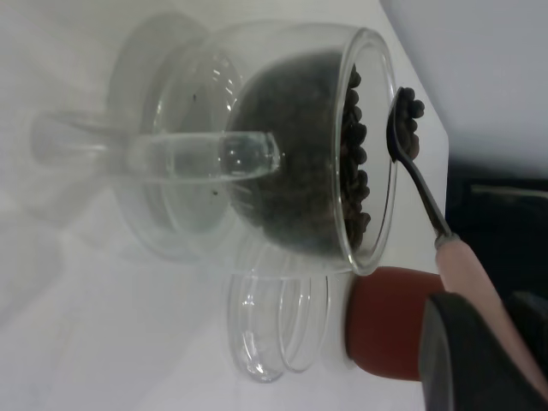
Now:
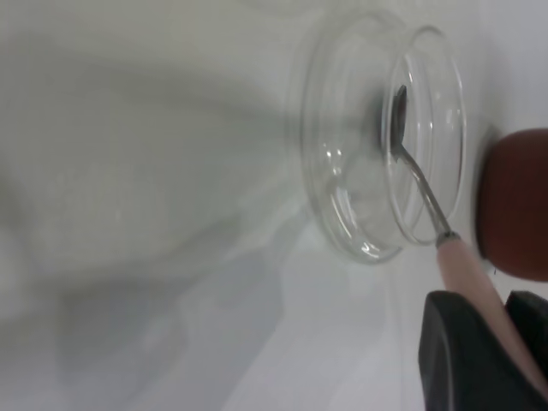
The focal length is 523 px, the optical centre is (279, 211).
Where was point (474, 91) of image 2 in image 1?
hidden
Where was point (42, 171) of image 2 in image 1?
[104, 399]
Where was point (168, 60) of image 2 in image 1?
[163, 314]
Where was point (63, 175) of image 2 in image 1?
[113, 397]
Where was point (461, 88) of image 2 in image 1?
hidden
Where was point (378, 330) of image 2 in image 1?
out of view
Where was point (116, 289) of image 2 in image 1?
out of view
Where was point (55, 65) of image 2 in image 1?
[114, 341]
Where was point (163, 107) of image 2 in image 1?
[159, 341]
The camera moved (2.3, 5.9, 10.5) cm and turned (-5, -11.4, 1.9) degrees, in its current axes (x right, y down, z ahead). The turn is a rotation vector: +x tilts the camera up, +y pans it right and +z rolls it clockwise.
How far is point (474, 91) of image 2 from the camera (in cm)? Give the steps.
Same point in image 1: hidden, so can't triangulate
Depth by eye ≈ 30.3 cm
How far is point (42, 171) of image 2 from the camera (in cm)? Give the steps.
Same point in image 1: (104, 399)
Lens distortion: small
Without the rotation = (104, 399) rotated by (5, 11.4, -1.9) degrees = (222, 346)
Shift in x = 222 - 42 = 180 px
Pixels from centre = 222 - 279 = -57 px
Depth = (focal length · move right - pixels from centre · move ahead) / shift = (523 · 2.3 - (-57) · 10.5) / 180 = (1202.9 - (-598.5)) / 180 = 1801.4 / 180 = 10.0 cm
